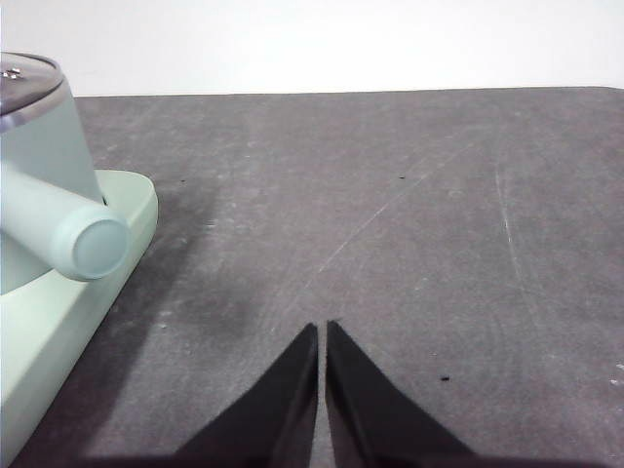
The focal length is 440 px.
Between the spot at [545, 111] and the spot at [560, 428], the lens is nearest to the spot at [560, 428].
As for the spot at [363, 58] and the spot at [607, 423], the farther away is the spot at [363, 58].
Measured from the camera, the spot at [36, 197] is 182 mm away.
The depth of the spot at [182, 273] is 327 mm.
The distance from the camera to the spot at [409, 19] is 621 mm.
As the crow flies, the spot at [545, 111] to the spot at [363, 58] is 263 mm.
